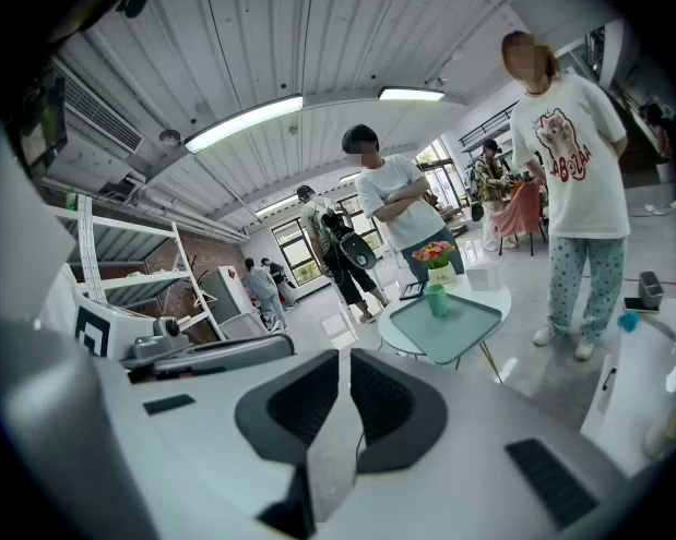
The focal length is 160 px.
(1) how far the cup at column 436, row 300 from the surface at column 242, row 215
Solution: 4.34 metres
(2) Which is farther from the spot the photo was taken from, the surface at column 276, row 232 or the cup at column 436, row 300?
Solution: The surface at column 276, row 232
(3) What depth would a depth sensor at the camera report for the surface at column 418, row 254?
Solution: 0.74 metres
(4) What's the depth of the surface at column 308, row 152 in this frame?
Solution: 2.65 metres
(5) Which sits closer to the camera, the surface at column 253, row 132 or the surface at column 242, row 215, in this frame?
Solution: The surface at column 253, row 132
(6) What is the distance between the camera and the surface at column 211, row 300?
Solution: 1.75 metres
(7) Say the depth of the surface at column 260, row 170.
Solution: 2.56 metres
